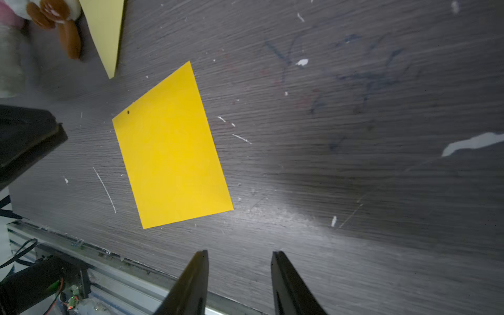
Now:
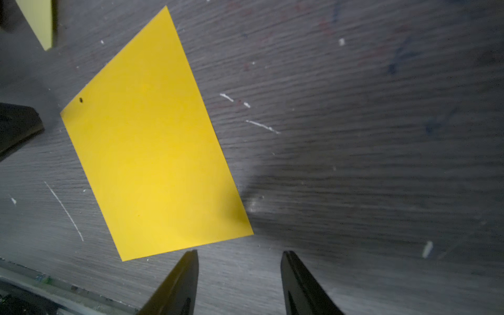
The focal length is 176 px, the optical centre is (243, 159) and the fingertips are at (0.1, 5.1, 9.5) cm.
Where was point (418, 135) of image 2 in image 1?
[326, 150]
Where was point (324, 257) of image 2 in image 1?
[276, 226]
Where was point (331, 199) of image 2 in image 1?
[280, 187]
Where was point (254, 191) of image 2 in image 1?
[235, 180]
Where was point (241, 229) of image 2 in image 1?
[226, 206]
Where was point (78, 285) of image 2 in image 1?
[106, 248]
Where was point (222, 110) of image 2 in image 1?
[219, 126]
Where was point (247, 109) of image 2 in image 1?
[233, 127]
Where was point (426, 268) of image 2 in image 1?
[333, 233]
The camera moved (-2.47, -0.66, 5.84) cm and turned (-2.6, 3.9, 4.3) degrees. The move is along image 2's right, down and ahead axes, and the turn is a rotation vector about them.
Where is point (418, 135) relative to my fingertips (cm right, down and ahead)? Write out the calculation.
Match in image 1: (326, 150)
Lens distortion: small
Corrected for the turn = (326, 150) rotated by (2.6, -3.9, -4.3) degrees = (311, 137)
Disparity in x = 311 − 418 = -107 px
Pixels from centre = 311 − 243 = 68 px
Depth = (focal length × move right − pixels from centre × move ahead) ÷ disparity = (176 × (-2.47) − 68 × 5.84) ÷ (-107) = (-434.72 − 397.12) ÷ (-107) = -831.84 ÷ (-107) = 7.8 cm
Right of the camera = (x − centre x) × depth ÷ focal length = (418 − 243) × 7.8 ÷ 176 = 7.8 cm
Down from the camera = (y − centre y) × depth ÷ focal length = (135 − 159) × 7.8 ÷ 176 = -1.1 cm
Offset = (right, down, depth) − fingertips = (7.8, -1.1, 7.8) − (0.1, 5.1, 9.5) = (7.7, -6.2, -1.7) cm
Would the fingertips close on that exact spot? no
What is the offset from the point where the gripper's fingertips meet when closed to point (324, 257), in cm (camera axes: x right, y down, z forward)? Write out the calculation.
Match in image 1: (276, 226)
Lens distortion: small
Corrected for the turn = (276, 226) rotated by (2.6, -3.9, -4.3) degrees = (268, 214)
Disparity in x = 268 − 324 = -56 px
Pixels from centre = 268 − 243 = 25 px
Depth = (focal length × move right − pixels from centre × move ahead) ÷ disparity = (176 × (-2.47) − 25 × 5.84) ÷ (-56) = (-434.72 − 146) ÷ (-56) = -580.72 ÷ (-56) = 10.4 cm
Right of the camera ≈ 4.8 cm
Down from the camera ≈ 5.5 cm
Offset = (right, down, depth) − fingertips = (4.8, 5.5, 10.4) − (0.1, 5.1, 9.5) = (4.7, 0.4, 0.9) cm
Would the fingertips close on that exact spot? maybe
